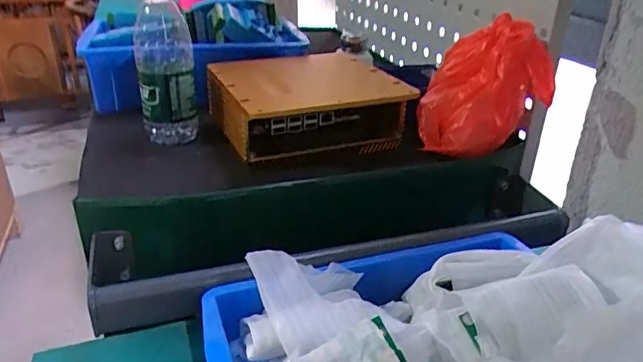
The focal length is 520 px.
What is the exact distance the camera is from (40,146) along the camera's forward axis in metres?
2.509

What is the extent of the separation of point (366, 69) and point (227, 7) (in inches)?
8.01

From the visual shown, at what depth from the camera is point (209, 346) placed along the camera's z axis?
1.189ft

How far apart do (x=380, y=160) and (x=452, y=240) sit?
13.3cm

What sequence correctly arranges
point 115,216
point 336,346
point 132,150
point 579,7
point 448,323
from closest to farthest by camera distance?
point 336,346
point 448,323
point 115,216
point 132,150
point 579,7

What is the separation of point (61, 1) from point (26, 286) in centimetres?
144.2

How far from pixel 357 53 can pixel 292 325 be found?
468 mm

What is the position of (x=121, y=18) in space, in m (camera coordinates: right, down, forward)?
(-0.283, -0.230, 0.736)

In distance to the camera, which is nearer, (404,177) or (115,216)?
(115,216)

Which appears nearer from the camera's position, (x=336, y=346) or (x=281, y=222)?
(x=336, y=346)

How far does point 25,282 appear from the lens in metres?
1.597

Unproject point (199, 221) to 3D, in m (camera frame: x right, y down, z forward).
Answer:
(-0.116, 0.039, 0.494)

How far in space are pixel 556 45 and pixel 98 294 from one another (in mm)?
483

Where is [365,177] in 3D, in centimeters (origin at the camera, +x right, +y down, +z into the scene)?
(4.3, -0.3, 51.7)

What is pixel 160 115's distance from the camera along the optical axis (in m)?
0.555

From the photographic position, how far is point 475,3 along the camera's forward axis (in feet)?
2.007

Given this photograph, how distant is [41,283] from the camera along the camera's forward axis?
1.605 metres

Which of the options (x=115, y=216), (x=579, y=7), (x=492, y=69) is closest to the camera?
(x=115, y=216)

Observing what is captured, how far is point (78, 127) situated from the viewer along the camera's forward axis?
2.580m

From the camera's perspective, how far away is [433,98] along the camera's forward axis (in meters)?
0.541

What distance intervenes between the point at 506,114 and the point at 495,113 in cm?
1.4

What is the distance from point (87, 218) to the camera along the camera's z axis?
0.453 m
